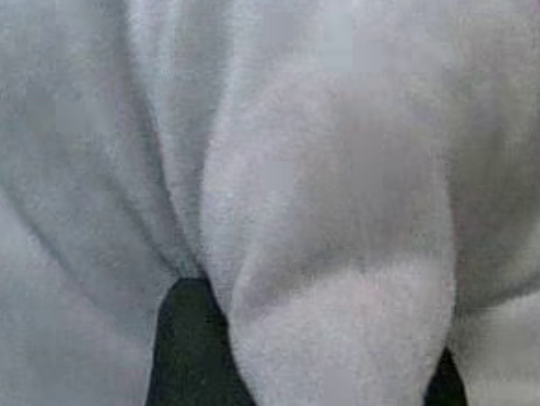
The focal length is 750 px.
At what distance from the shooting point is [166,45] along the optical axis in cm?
9.1

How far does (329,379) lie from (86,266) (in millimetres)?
57

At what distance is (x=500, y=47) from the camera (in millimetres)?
96

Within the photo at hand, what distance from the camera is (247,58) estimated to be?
8.5cm

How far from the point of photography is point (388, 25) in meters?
0.086

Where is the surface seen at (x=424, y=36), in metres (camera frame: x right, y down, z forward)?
(0.017, -0.018, 0.087)

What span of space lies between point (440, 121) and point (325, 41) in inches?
0.58

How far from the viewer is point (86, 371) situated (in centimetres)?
10.8

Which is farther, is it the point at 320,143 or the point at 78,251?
the point at 78,251

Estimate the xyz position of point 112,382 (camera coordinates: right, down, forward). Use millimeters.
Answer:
(-23, 26, 106)

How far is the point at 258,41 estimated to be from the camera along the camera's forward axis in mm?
86

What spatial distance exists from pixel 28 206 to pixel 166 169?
3.1 cm

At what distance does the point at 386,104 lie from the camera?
0.077 m

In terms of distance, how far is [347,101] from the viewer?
0.075 metres

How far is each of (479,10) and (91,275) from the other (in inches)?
2.43

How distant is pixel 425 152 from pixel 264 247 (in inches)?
0.82

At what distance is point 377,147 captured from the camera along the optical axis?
7.3 centimetres

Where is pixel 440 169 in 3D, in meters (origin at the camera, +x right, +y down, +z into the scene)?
(0.017, -0.003, 0.077)

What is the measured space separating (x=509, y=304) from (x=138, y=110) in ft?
0.213
